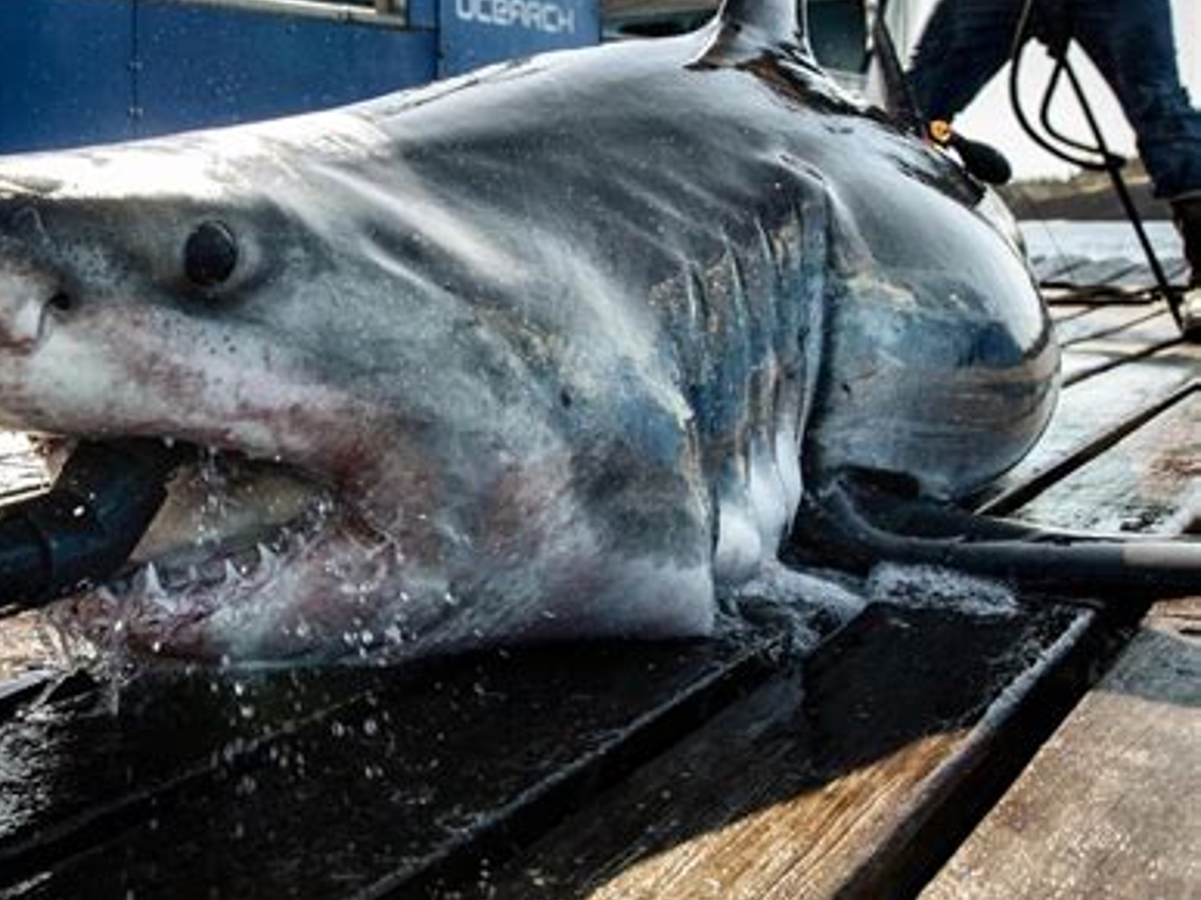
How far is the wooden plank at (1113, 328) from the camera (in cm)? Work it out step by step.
Endpoints: (1057, 332), (1173, 325)
True size ≈ 33.1 cm
Size in the image = sqrt((1173 - 1057)^2 + (332 - 325)^2) = 116 px
Focal length ≈ 1540 px
Distance from the camera = focal length * true size / size in the image = 1540 * 33.1 / 116 = 439.4 cm
